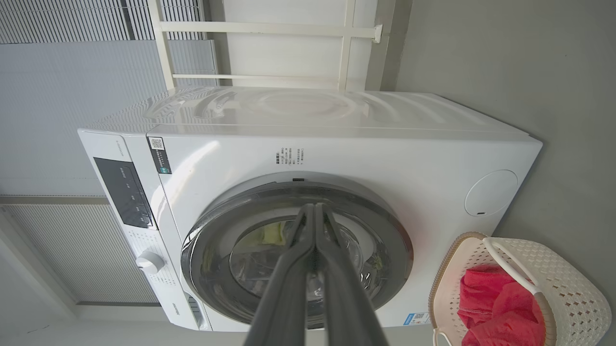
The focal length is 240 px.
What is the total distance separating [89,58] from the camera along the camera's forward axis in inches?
34.17

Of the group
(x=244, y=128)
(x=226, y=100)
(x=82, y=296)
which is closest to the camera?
(x=244, y=128)

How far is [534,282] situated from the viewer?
301mm

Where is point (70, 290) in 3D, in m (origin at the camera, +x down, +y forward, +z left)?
(0.782, 1.455, 1.566)

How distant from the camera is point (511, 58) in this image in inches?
18.05

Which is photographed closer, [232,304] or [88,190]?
[232,304]

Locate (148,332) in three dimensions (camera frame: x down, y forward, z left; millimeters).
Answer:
(1031, 1446, 1017)

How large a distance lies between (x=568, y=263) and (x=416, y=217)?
22.8cm

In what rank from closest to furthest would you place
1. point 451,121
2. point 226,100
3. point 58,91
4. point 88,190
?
point 451,121
point 226,100
point 58,91
point 88,190

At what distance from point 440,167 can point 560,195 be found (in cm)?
20.7

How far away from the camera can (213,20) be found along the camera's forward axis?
90.0 centimetres

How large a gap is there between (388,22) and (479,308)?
3.039 ft

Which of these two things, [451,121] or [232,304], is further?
[232,304]

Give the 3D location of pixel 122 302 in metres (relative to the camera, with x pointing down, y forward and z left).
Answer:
(0.892, 1.537, 1.255)

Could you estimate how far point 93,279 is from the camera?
140.6 cm

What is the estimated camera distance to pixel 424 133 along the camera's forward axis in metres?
0.386

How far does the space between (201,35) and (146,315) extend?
1.782 meters

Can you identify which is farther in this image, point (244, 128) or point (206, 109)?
point (206, 109)

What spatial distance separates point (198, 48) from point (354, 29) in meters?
0.614

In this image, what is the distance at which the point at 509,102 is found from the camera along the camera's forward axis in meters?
0.461

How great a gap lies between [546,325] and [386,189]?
0.855 feet

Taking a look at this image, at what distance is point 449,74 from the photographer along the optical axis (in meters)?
0.639

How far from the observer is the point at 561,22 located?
35.9 centimetres
